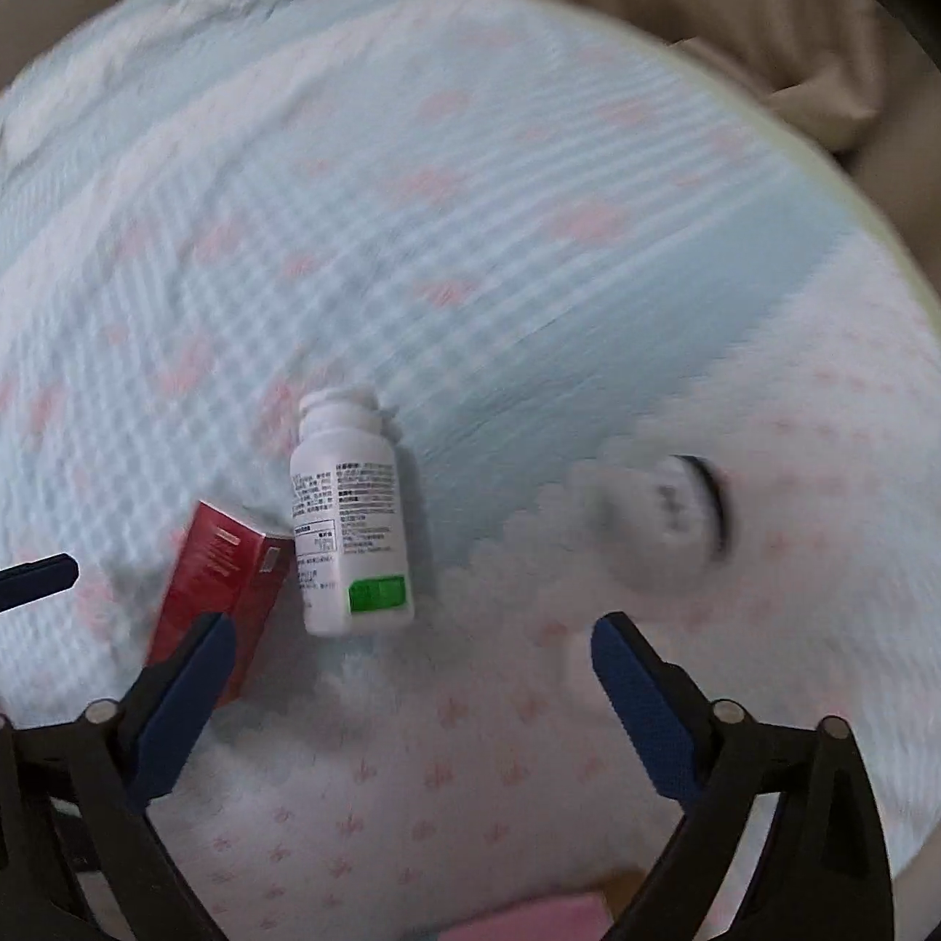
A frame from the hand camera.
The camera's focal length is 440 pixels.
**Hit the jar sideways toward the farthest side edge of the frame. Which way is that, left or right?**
left

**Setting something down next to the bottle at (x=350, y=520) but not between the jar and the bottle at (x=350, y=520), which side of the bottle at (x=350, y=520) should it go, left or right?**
left

